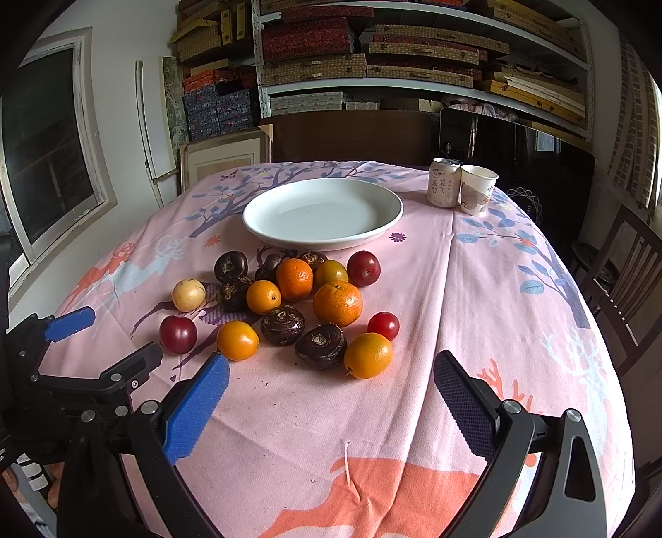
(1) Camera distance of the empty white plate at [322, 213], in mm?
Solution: Around 427 mm.
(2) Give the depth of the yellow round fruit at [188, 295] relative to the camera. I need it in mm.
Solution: That's 261 mm.
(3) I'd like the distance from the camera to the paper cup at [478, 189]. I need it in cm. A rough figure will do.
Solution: About 38 cm.
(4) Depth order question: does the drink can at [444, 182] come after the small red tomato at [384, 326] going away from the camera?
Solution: yes
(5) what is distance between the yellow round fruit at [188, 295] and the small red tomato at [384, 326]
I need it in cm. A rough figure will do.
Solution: Estimated: 22 cm.
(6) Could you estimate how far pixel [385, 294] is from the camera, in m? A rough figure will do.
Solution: The depth is 0.28 m.
